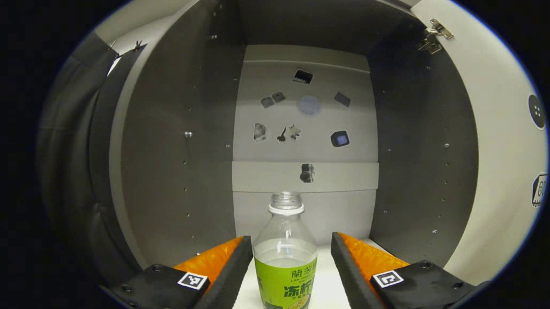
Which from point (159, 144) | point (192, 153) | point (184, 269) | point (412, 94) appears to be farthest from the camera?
point (412, 94)

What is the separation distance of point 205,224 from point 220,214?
6.8cm

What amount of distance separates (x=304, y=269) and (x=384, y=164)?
0.35 metres

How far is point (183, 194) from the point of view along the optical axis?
0.17m

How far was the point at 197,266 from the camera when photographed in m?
0.09

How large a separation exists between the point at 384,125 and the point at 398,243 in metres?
0.32

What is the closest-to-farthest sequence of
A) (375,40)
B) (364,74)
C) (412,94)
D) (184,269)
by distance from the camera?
(184,269)
(412,94)
(375,40)
(364,74)

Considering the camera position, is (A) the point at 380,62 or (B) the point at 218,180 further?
(A) the point at 380,62

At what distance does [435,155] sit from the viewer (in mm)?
194

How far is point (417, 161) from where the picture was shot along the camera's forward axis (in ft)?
0.79

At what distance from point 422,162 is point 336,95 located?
0.932ft

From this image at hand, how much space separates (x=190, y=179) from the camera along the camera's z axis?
19.4 centimetres

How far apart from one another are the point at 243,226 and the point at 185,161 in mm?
273

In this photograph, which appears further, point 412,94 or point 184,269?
point 412,94

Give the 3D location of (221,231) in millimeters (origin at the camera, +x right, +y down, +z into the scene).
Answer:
(-104, 163, 285)

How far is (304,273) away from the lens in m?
0.12

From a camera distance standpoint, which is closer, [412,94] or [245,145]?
[412,94]

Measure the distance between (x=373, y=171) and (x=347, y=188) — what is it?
3.49 inches

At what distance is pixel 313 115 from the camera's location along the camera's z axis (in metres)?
0.40

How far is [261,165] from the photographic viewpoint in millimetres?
385

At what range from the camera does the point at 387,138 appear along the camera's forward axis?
1.136 feet

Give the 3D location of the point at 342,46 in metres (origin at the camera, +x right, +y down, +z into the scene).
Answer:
(0.191, -0.370, 0.388)

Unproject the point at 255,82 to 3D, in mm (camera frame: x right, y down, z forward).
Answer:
(-54, -211, 407)
